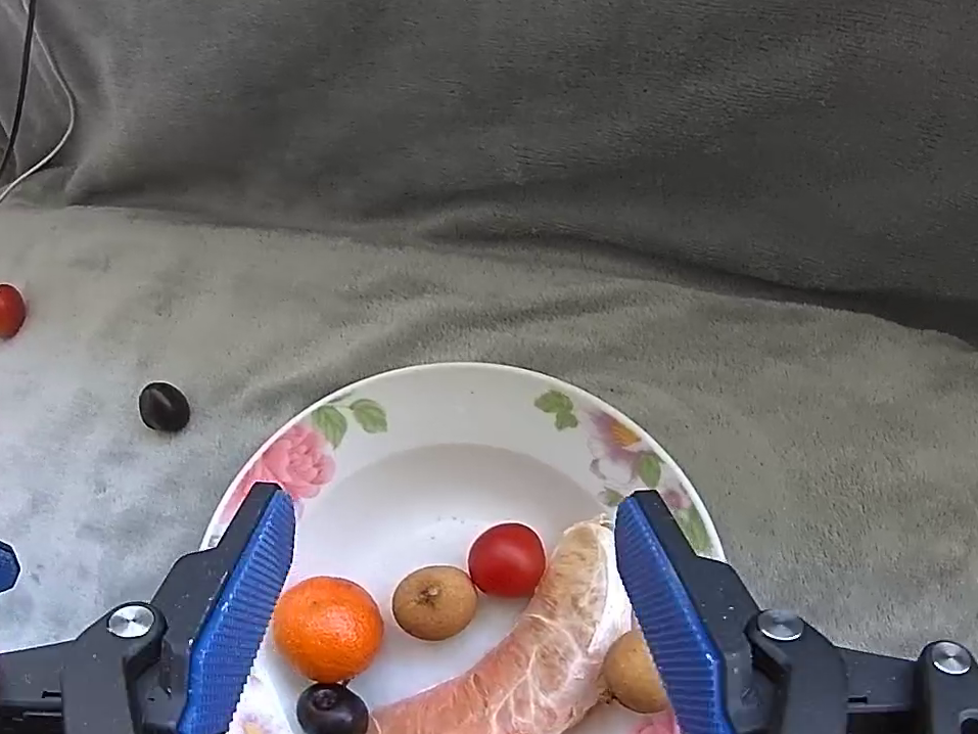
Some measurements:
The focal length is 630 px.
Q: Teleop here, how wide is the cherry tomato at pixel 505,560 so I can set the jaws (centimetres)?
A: 2.5 centimetres
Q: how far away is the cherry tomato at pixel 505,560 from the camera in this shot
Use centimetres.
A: 18.9 centimetres
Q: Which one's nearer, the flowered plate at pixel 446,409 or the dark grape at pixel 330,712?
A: the dark grape
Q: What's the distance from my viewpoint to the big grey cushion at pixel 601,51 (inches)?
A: 7.0 inches
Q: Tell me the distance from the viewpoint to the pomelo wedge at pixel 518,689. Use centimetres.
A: 16.8 centimetres
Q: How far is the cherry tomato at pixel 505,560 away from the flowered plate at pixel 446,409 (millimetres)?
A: 56 millimetres
